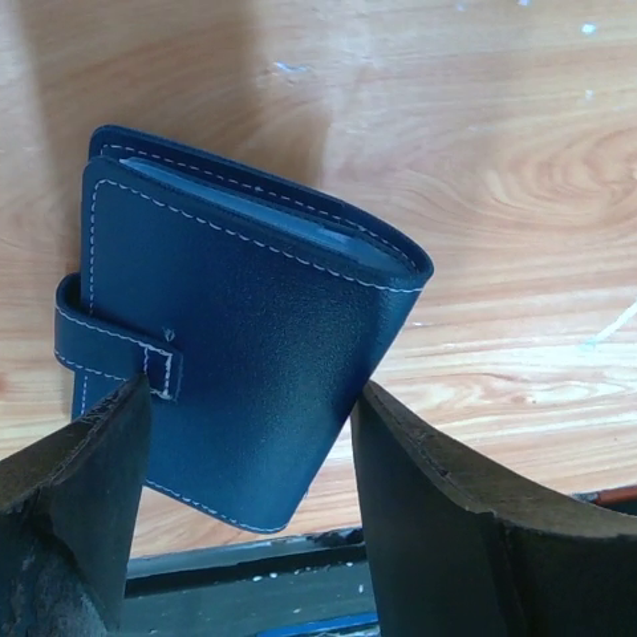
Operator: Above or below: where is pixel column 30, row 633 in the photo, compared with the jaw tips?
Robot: below
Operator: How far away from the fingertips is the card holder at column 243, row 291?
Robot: ~36 mm
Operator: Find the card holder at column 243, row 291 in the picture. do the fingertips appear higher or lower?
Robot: lower
